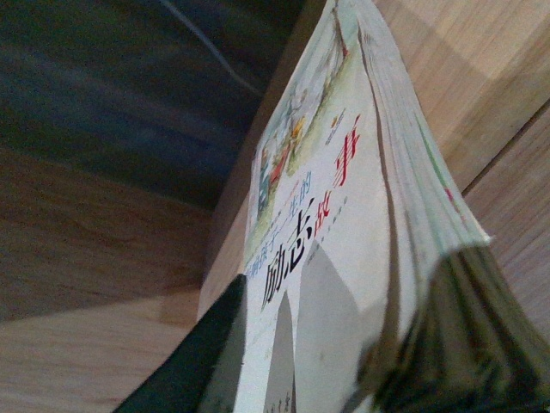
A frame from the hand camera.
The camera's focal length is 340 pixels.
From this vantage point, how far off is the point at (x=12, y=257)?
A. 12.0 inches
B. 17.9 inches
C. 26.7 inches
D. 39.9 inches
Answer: A
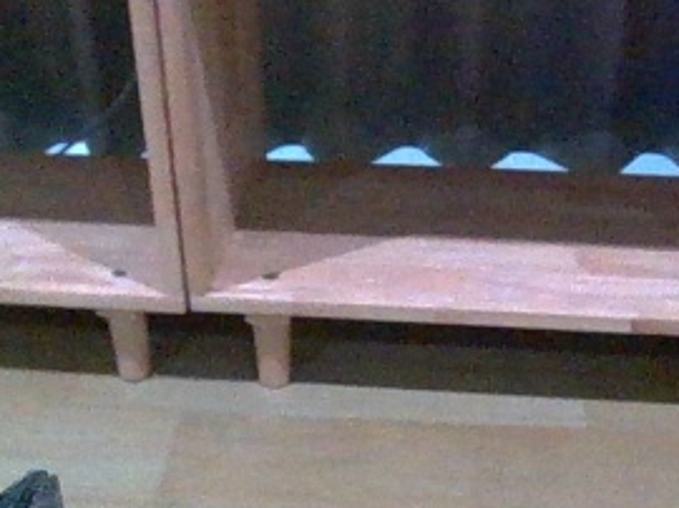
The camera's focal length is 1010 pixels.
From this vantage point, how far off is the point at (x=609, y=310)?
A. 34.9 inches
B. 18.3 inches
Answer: A
